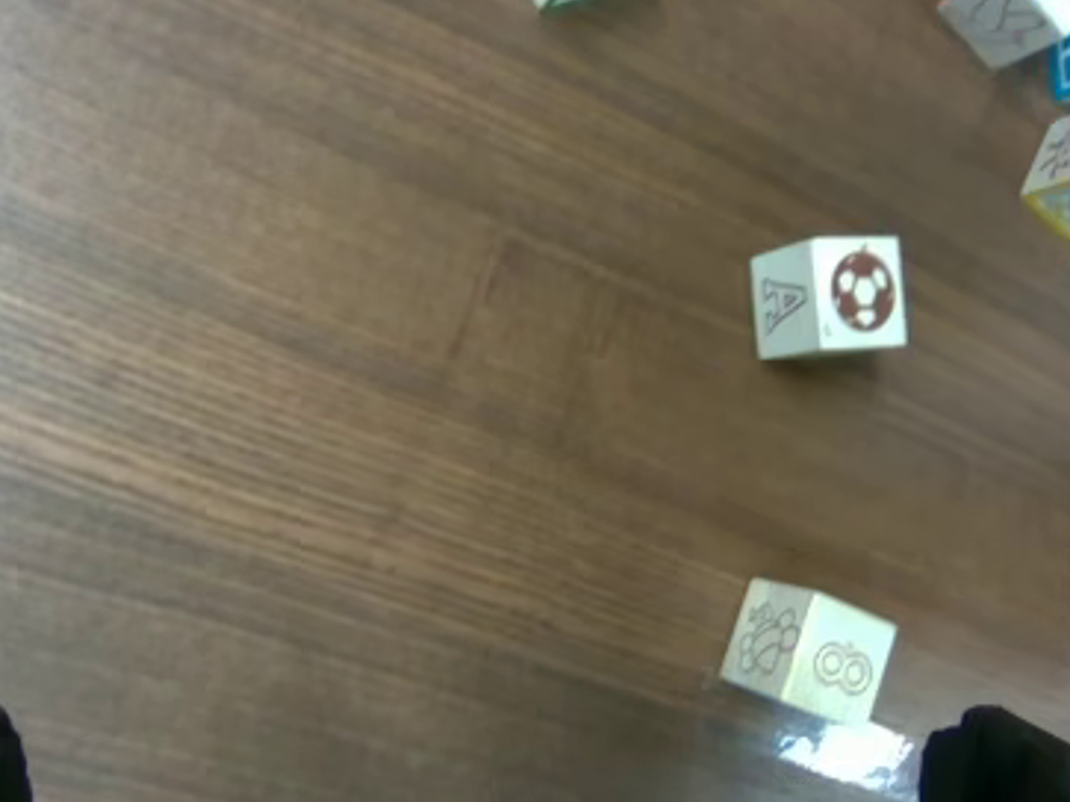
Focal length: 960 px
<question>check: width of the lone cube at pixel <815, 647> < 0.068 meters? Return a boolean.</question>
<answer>True</answer>
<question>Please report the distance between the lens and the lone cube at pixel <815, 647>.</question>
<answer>0.248 meters</answer>
